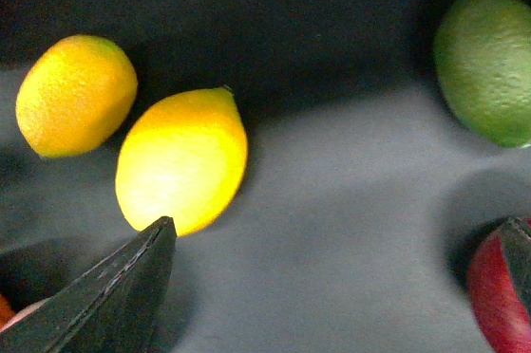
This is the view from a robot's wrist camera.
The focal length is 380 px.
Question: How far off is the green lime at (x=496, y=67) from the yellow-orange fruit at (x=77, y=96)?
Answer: 8.6 in

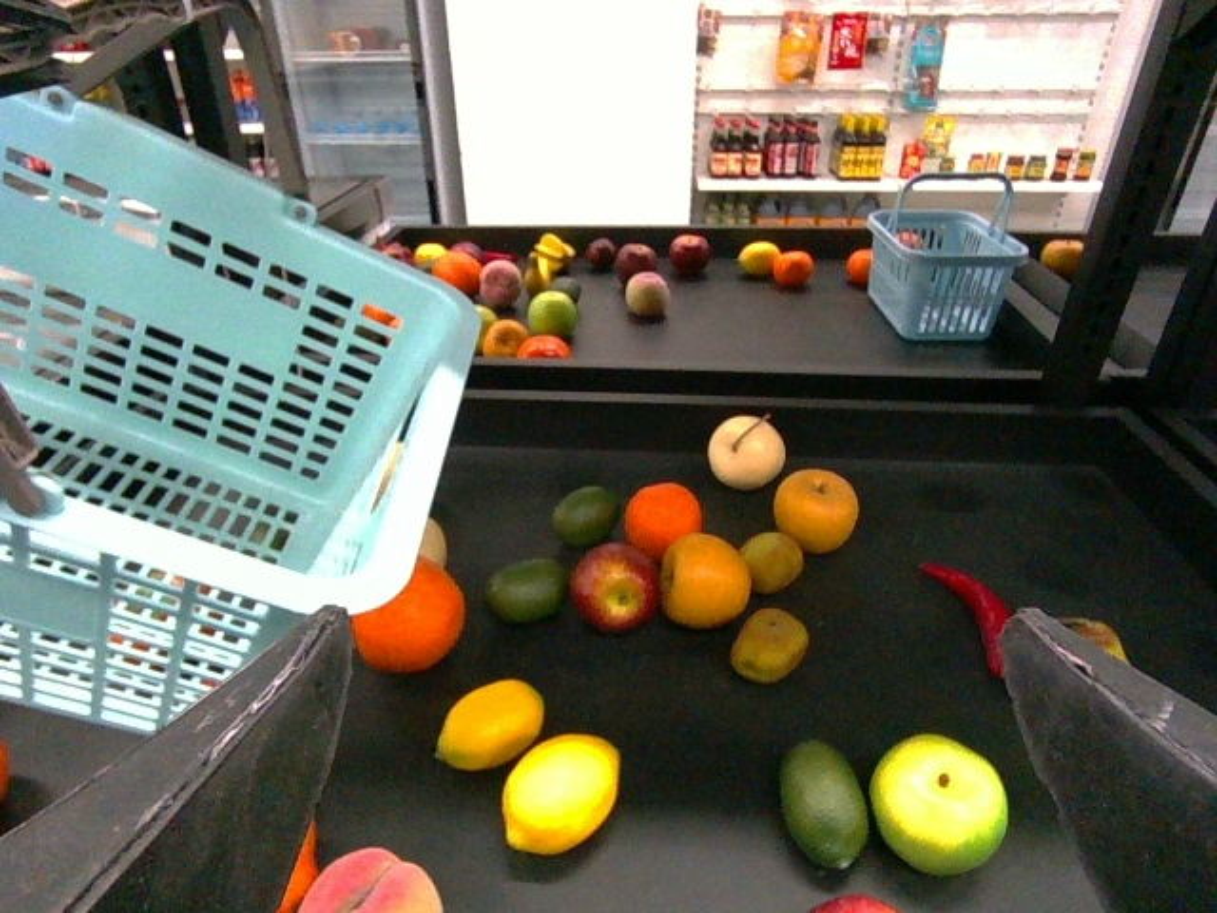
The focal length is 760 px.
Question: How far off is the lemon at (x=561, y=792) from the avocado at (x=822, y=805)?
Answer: 6.9 in

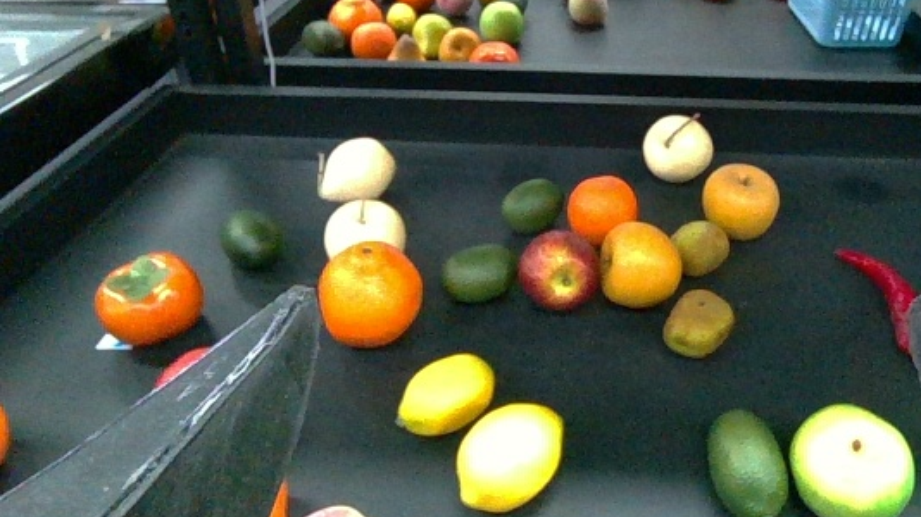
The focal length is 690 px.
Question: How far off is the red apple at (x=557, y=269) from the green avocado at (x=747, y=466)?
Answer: 10.1 in

